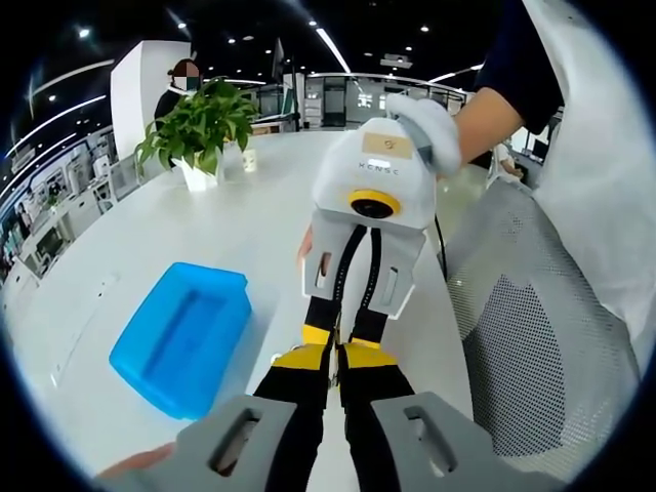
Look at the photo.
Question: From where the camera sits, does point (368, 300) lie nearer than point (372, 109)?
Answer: yep

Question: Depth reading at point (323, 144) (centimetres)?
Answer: 108.7 centimeters

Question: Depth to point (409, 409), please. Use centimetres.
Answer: 4.9 centimeters

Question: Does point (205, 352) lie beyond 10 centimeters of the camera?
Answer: yep

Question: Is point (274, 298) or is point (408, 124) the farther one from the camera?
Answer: point (274, 298)

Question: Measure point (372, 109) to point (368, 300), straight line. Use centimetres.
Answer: 603.6 centimeters

